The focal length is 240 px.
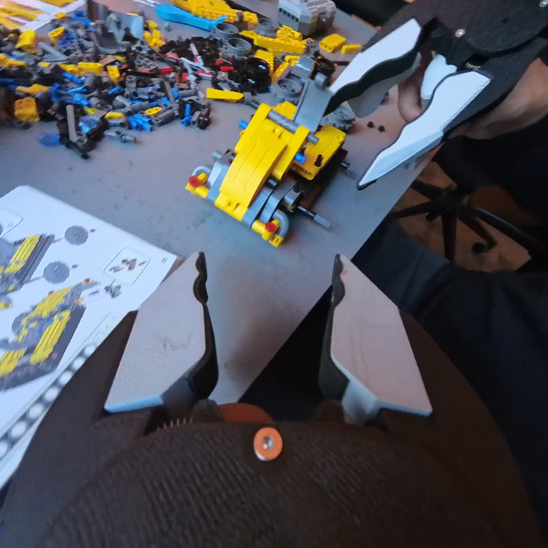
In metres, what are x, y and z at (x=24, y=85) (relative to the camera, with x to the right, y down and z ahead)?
(-0.220, -0.166, 0.211)

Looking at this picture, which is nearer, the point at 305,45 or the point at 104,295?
the point at 104,295

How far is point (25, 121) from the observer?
0.193m

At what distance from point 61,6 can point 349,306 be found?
19.05 inches

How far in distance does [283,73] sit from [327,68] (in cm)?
6.0

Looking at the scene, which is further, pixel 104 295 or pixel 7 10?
pixel 7 10

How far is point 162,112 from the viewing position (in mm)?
230

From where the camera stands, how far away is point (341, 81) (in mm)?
208

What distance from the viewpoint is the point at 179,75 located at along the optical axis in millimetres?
265

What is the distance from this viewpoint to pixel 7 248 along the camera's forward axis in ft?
0.483

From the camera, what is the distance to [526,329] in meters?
0.182

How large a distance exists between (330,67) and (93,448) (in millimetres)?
431

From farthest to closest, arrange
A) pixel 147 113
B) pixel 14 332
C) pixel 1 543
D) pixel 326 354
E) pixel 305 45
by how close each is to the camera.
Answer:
pixel 305 45 > pixel 147 113 > pixel 14 332 > pixel 326 354 > pixel 1 543

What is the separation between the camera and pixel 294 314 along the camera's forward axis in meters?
0.170

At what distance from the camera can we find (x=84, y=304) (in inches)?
5.59

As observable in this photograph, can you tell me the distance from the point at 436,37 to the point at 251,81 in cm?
19.0

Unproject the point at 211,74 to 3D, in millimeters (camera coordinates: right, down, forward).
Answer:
(-73, -231, 281)

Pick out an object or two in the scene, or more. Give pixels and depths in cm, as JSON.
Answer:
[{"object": "raised grey panel", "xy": [312, 104], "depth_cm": 19.8}, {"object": "grey block", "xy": [306, 11], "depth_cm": 35.9}, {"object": "open instruction booklet", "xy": [61, 284], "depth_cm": 14.4}]
